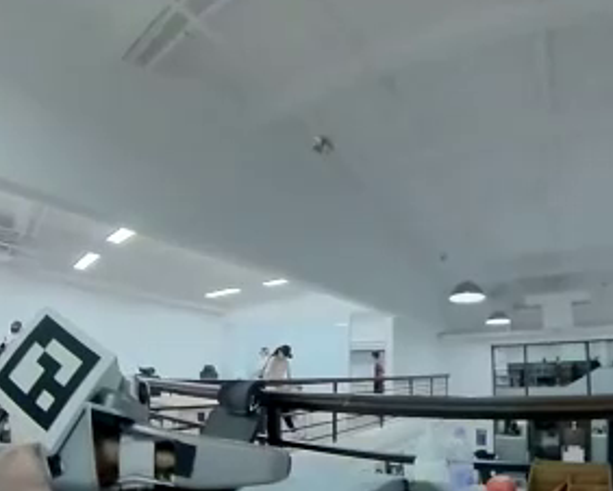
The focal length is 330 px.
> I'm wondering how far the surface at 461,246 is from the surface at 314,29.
417 centimeters.
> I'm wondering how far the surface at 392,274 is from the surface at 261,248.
246 centimeters.
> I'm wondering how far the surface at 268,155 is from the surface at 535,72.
275 centimeters.
